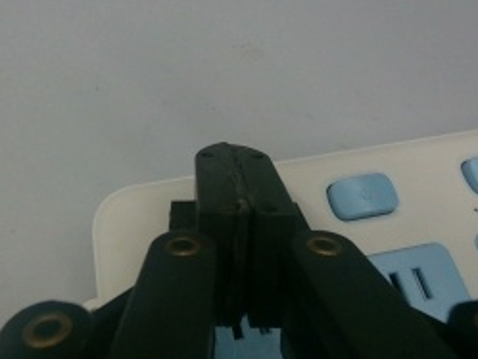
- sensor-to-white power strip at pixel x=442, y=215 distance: 4 inches
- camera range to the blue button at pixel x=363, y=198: 4 inches
